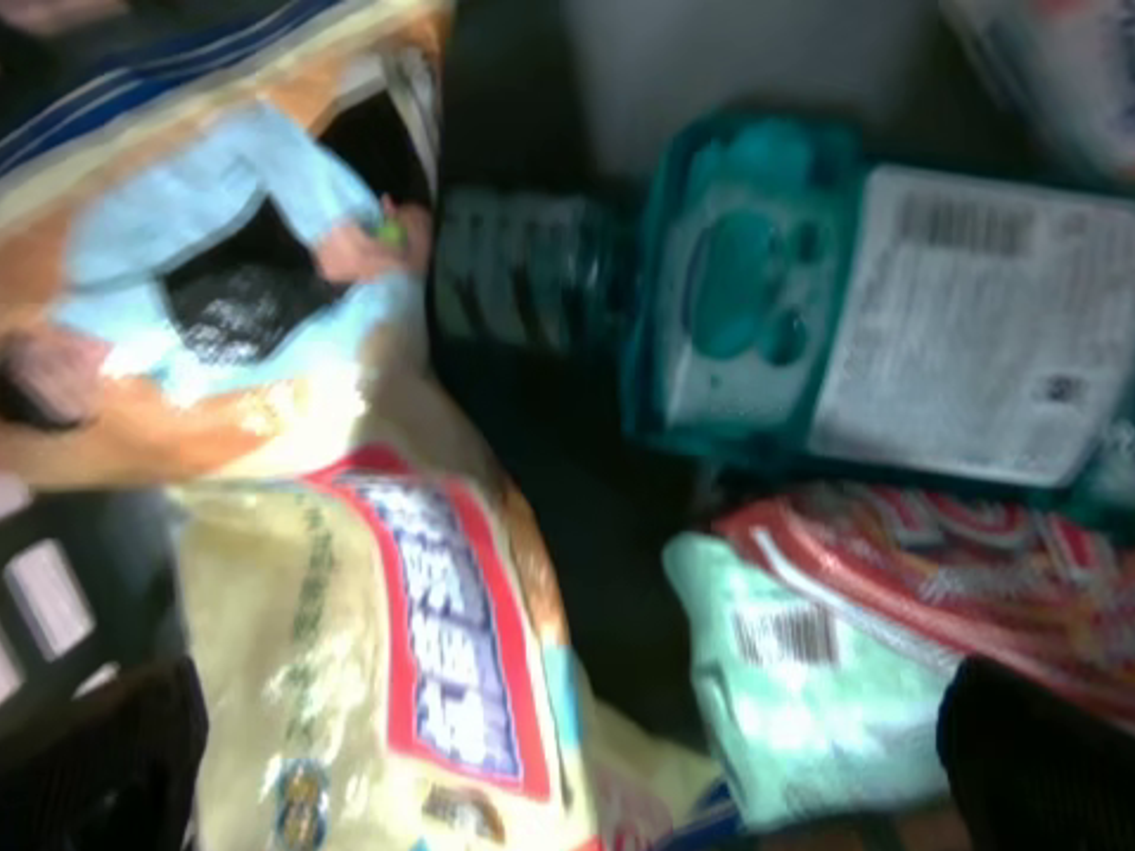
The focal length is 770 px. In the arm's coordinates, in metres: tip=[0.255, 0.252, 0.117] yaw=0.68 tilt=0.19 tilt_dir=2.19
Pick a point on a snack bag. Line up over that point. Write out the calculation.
Snack bag: pixel (114, 209)
Spot straight below the gripper: (557, 455)
Error right in the image: about -0.066 m
Error up in the image: about 0.058 m
Image right, in the arm's axes = (cos(yaw), sin(yaw)) = (cos(0.68), sin(0.68)) = (0.778, 0.629)
Image up, in the arm's axes = (-sin(yaw), cos(yaw)) = (-0.629, 0.778)
Move = error right * image right + error up * image up = -0.066 * (0.778, 0.629) + 0.058 * (-0.629, 0.778) = (-0.088, 0.004) m
Target = tip + move = (0.255, 0.252) + (-0.088, 0.004) = (0.167, 0.256) m
Length of the move = sqrt((-0.088)^2 + 0.004^2) = 0.088 m
Lined up before moving (within 0.02 m)? 0.088 >= 0.02, so no
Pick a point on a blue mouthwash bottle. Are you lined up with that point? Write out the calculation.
Blue mouthwash bottle: pixel (868, 318)
Spot straight below the gripper: (557, 455)
Error right in the image: about 0.060 m
Error up in the image: about 0.040 m
Image right, in the arm's axes = (cos(yaw), sin(yaw)) = (cos(0.68), sin(0.68)) = (0.778, 0.629)
Image up, in the arm's axes = (-sin(yaw), cos(yaw)) = (-0.629, 0.778)
Move = error right * image right + error up * image up = 0.060 * (0.778, 0.629) + 0.040 * (-0.629, 0.778) = (0.022, 0.069) m
Target = tip + move = (0.255, 0.252) + (0.022, 0.069) = (0.277, 0.321) m
Length of the move = sqrt(0.022^2 + 0.069^2) = 0.072 m
Lined up (within 0.02 m)? 0.072 >= 0.02, so no
